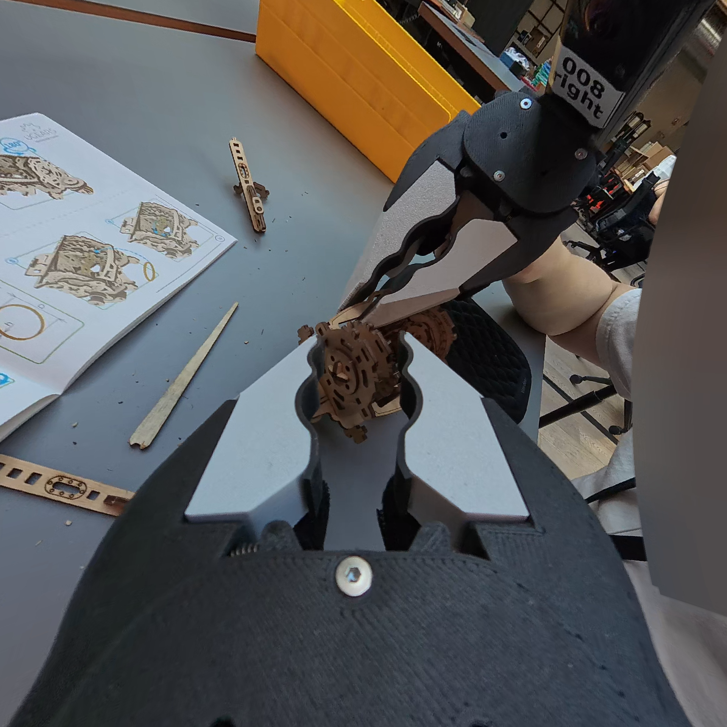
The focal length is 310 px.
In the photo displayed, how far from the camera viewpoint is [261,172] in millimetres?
292

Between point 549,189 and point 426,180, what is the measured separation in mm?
64

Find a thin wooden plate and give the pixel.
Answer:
[346, 314]

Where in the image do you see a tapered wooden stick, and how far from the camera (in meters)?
(184, 377), 0.166 meters

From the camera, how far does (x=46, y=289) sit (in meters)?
0.150

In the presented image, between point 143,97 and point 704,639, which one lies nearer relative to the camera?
point 704,639

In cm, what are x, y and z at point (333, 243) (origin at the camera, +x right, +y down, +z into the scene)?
(-2.9, -11.6, 29.5)

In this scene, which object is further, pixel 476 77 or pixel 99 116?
pixel 476 77

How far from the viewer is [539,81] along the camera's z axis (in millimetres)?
3705

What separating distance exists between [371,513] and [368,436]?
0.048 meters

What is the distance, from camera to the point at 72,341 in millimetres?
145

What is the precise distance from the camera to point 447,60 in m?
1.365

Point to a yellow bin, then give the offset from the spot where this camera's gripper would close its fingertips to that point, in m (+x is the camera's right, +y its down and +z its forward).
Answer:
(354, 78), offset (-0.011, -0.332, 0.218)

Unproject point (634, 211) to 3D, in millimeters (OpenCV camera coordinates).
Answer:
(2897, -1619, 3257)

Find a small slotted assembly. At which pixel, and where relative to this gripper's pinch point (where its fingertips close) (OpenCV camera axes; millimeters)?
(248,184), offset (-94, -133, 98)

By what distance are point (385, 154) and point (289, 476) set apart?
459mm

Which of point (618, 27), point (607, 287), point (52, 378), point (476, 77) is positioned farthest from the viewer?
point (476, 77)

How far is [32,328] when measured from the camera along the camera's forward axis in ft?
0.459

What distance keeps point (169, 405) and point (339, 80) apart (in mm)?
441

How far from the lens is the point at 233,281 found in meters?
0.216

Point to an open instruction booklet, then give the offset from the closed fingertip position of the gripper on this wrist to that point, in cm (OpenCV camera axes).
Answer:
[98, 251], offset (-15.1, -4.9, 2.1)

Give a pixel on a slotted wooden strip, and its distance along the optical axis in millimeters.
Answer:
[63, 485], 125 millimeters

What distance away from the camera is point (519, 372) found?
12.52 inches
